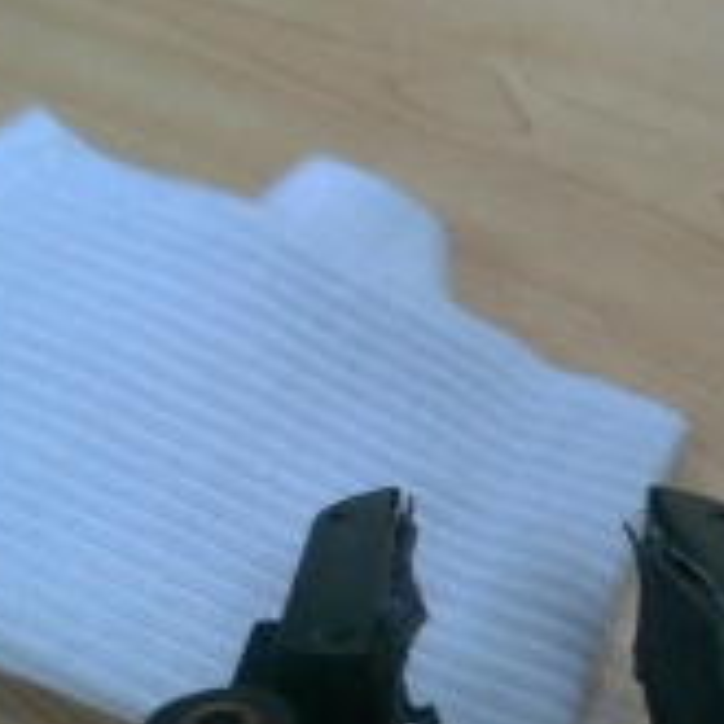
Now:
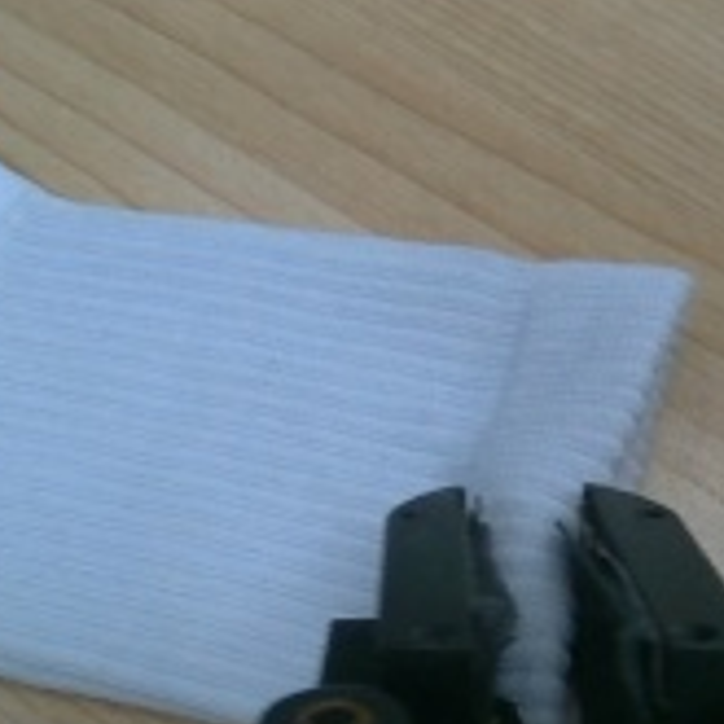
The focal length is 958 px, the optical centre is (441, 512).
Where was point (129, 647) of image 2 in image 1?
moved
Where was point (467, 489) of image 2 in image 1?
moved
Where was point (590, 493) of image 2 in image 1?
on the gripper
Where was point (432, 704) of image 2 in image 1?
on the gripper
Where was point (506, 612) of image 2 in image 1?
on the gripper
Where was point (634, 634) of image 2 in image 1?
on the gripper
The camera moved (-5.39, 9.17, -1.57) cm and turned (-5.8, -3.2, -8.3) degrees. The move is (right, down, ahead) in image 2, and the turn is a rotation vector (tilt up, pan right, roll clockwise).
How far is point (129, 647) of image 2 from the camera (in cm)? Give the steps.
In image 1: it moved, so can't triangulate
Depth by eye ≈ 10.2 cm
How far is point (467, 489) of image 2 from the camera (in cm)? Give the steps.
In image 1: it moved, so can't triangulate
Depth by eye ≈ 9.9 cm
